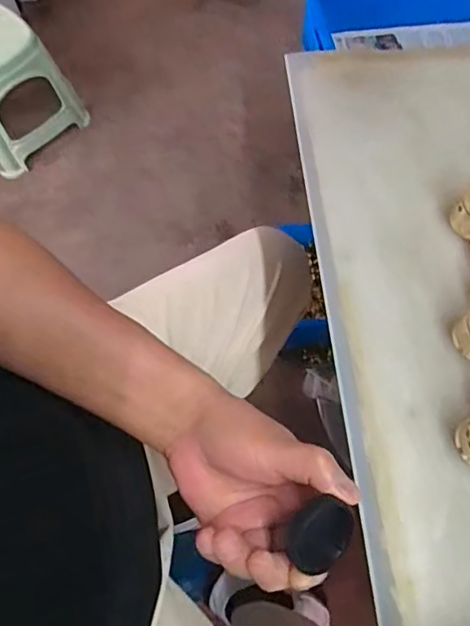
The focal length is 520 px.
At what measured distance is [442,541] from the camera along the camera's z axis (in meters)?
0.367

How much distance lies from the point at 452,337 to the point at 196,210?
1.065 meters

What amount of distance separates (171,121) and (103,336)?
1.146 meters

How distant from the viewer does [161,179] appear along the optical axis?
1388mm

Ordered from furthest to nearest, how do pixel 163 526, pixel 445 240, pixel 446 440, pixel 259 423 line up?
pixel 163 526 > pixel 445 240 > pixel 446 440 > pixel 259 423

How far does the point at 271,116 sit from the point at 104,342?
1202 millimetres

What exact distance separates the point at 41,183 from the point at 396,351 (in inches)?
49.38

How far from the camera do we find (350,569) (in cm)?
100.3

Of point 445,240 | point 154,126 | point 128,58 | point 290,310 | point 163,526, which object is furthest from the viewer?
point 128,58

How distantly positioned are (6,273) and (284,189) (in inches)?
43.72

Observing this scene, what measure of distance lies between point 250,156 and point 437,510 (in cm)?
117.1

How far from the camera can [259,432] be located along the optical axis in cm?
33.2

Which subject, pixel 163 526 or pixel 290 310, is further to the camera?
pixel 290 310

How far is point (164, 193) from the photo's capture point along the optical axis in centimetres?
139.3

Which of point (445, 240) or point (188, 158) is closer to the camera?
point (445, 240)

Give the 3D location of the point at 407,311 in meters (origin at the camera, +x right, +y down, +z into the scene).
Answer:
(0.143, -0.001, 0.420)

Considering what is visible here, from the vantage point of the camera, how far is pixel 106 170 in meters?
1.393

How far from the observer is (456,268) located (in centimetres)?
43.7

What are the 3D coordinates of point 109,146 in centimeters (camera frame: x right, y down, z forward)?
(-34.3, -45.7, 140.4)

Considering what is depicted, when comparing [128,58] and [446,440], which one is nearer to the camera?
[446,440]

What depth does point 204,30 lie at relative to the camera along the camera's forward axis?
1.494m

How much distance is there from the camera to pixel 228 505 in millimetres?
354

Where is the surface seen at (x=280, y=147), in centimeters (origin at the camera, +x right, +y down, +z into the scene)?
(12.4, -45.6, 138.2)
